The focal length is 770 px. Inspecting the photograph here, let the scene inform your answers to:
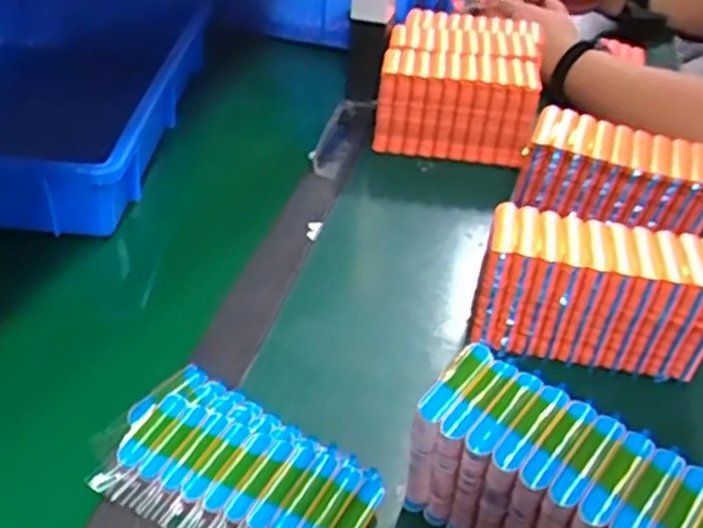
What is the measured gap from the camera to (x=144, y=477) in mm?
449

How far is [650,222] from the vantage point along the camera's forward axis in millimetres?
698

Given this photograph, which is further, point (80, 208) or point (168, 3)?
point (168, 3)

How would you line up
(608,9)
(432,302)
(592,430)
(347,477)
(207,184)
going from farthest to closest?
(608,9) → (207,184) → (432,302) → (347,477) → (592,430)

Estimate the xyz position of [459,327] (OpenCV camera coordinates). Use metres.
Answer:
(0.084, 0.050, 0.610)

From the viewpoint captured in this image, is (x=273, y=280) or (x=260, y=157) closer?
(x=273, y=280)

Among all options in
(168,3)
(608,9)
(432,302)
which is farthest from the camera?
(608,9)

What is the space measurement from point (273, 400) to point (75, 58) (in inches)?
27.89

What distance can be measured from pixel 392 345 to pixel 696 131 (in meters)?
0.67

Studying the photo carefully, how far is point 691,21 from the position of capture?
4.536ft

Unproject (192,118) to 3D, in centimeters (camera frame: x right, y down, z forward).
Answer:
(-18.5, -16.9, 89.7)

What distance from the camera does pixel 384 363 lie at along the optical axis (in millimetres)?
559

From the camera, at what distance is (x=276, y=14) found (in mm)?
1098

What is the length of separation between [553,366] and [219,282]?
0.33 m

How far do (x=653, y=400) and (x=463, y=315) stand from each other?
151 mm

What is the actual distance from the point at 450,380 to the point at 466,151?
0.43 meters

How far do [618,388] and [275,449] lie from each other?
0.27 meters

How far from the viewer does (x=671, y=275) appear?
57.8 centimetres

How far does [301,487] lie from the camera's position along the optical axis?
440 mm

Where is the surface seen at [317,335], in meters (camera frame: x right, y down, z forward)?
(-0.025, 0.052, 0.560)

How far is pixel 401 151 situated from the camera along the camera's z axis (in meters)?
0.83

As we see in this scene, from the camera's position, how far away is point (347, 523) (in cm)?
42.8
